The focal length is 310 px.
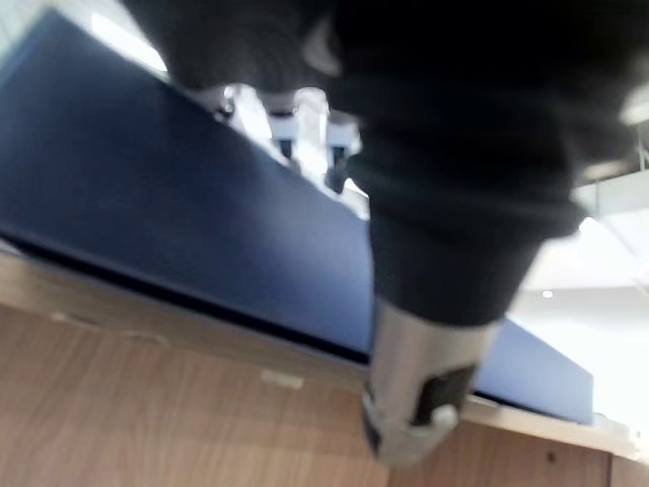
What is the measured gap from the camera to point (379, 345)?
0.264 ft

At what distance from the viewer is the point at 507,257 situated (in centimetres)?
6.2

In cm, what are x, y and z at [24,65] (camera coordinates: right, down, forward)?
(-6.9, -4.1, 6.8)

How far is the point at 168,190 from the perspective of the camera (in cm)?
8.5

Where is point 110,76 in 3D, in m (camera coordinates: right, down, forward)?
(-0.052, -0.041, 0.072)

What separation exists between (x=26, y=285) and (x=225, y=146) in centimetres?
6.9

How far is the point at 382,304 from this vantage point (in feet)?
0.242

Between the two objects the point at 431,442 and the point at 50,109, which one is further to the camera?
the point at 431,442

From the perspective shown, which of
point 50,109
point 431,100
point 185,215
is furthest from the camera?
point 185,215

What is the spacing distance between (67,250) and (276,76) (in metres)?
0.065

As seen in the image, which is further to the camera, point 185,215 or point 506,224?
point 185,215

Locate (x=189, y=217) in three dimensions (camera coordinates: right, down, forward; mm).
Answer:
(-43, -10, 91)

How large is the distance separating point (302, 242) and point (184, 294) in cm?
4.2

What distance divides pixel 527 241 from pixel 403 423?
61 millimetres

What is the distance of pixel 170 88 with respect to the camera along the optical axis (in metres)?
0.077

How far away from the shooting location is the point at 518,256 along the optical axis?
0.207 ft

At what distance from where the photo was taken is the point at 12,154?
0.222 ft

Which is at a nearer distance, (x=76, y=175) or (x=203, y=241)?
(x=76, y=175)

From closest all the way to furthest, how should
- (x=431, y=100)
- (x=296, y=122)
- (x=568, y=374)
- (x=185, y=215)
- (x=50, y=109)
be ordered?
(x=431, y=100)
(x=50, y=109)
(x=185, y=215)
(x=296, y=122)
(x=568, y=374)

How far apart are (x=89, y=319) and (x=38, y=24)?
0.079 m

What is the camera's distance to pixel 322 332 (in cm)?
8.7

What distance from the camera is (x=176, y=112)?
79 mm

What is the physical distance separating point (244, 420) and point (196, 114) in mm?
286
